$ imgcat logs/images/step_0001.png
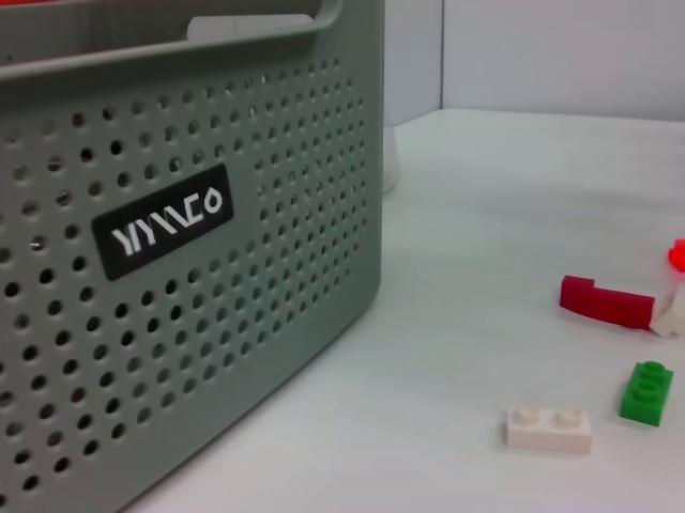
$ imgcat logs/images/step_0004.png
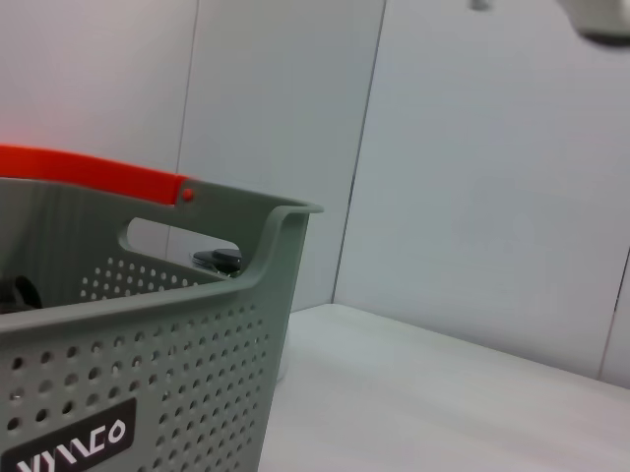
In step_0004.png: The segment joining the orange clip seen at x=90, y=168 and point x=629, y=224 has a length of 26.2 in.
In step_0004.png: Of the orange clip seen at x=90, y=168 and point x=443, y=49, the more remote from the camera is point x=443, y=49.
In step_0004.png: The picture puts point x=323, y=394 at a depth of 23.0 in.
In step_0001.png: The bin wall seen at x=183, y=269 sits 9.1 in from the camera.
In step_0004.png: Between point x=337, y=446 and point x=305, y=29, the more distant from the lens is point x=305, y=29.
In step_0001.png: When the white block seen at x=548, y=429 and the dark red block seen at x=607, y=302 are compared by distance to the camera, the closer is the white block.
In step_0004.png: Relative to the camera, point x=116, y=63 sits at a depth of 20.2 in.
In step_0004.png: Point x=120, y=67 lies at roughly 20.4 in from the camera.
